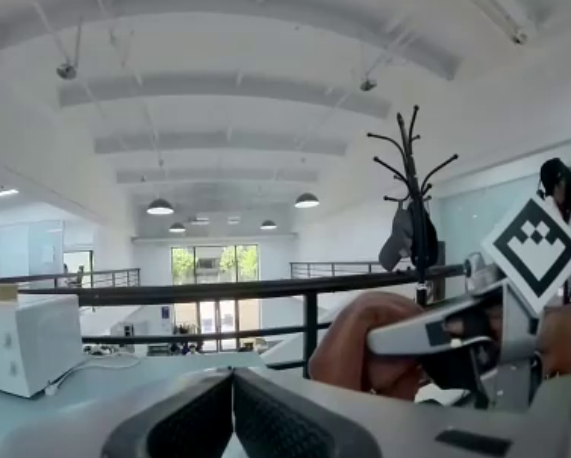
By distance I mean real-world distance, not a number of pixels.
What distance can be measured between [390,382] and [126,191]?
6.585 metres

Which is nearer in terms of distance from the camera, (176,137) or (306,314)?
(306,314)

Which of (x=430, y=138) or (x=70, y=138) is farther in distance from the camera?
(x=430, y=138)

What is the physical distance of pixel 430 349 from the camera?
160 mm

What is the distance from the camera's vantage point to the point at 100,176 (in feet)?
12.700

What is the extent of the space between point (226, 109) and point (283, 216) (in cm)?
333.1

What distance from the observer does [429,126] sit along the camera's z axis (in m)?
4.329

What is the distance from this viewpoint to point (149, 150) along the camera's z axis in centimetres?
402.9

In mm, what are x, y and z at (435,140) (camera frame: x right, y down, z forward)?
(3208, -1885, 4546)

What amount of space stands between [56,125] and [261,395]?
450.2 cm

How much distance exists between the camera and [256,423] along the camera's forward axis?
7.2cm

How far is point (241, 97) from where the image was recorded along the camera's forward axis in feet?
11.320

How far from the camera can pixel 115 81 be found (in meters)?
2.526

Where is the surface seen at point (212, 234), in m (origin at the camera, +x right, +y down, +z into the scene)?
(-1.938, 0.125, 5.934)

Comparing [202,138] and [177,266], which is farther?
[177,266]

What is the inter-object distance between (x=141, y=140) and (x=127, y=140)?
281mm

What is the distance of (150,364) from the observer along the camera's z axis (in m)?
0.622

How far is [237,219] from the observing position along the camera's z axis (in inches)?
236.83

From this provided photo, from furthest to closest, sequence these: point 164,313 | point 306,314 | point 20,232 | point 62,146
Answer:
point 164,313
point 20,232
point 62,146
point 306,314

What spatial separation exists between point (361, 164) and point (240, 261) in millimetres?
3847

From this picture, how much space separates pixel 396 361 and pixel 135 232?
21.917 ft

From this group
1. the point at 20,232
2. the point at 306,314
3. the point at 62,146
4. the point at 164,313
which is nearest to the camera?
the point at 306,314

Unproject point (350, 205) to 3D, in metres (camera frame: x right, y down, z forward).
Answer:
(1.554, -0.565, 5.561)
